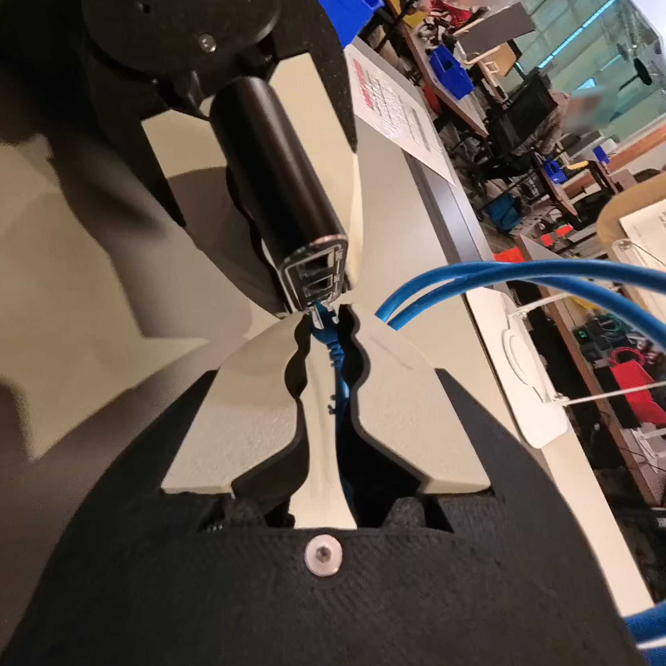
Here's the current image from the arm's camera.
How do point (641, 555) and point (194, 205) compare, which is closer to the camera?
Answer: Point (194, 205).
Which is further off, point (605, 166) or point (452, 171)?
Answer: Point (605, 166).
I'm trying to tell which is farther from the camera, point (552, 96) or point (130, 385).
Answer: Point (552, 96).
How far is point (86, 322) from me, looking through this camera?
Answer: Roughly 15.3 centimetres.
Tell me how far it is between point (641, 555) and point (605, 166).
Answer: Roughly 531.0 centimetres.
